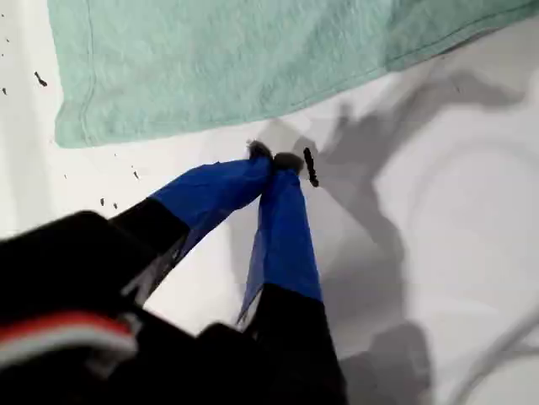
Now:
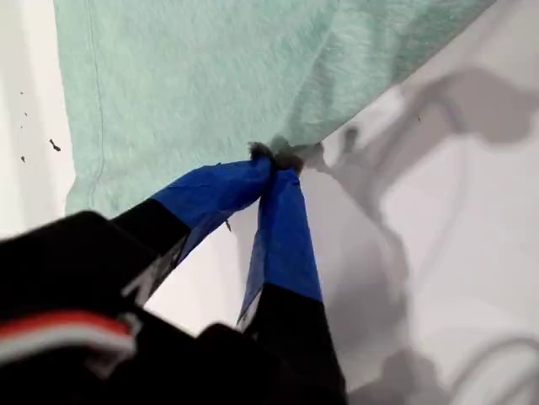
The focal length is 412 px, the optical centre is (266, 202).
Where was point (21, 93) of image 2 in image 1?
[2, 15]
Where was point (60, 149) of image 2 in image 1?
[46, 84]
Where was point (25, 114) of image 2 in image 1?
[7, 40]
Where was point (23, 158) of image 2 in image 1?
[4, 90]
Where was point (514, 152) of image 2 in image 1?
out of view
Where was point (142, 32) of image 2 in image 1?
out of view
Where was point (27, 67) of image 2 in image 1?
out of view
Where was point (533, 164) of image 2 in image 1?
out of view
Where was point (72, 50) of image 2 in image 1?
out of view
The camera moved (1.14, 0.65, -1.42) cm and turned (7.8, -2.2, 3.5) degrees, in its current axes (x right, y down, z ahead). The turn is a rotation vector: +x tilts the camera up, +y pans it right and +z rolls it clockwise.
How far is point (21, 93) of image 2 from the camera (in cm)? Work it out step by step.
Match in image 1: (2, 15)
Lens distortion: small
Without the rotation = (2, 15) rotated by (-7.8, 2.2, -3.5) degrees = (27, 97)
Shift in x = 27 - 21 = 6 px, too small to triangulate
Depth ≈ 27.3 cm
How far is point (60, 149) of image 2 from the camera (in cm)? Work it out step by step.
Match in image 1: (46, 84)
Lens distortion: small
Without the rotation = (46, 84) rotated by (-7.8, 2.2, -3.5) degrees = (67, 157)
Shift in y = 157 - 149 = 8 px, too small to triangulate
Depth ≈ 26.5 cm
